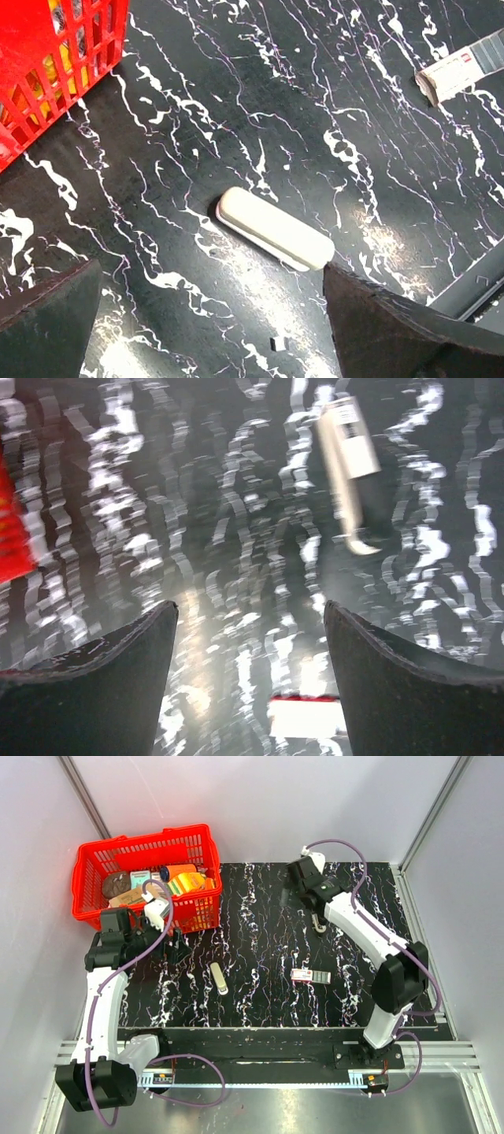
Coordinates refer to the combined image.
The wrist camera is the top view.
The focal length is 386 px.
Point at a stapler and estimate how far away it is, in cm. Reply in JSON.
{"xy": [275, 229], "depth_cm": 31.9}
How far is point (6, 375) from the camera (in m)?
0.08
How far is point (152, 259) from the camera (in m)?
0.35
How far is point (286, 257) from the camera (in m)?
0.35
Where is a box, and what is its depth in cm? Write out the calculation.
Position in the image: (469, 63)
Edges: (459, 49), (476, 81)
Size in pixels = √((476 - 459)² + (81 - 49)²) = 36 px
Actual size ≈ 4.0 cm
Depth = focal length · actual size / size in pixels = 386 · 4.0 / 36 = 42.9 cm
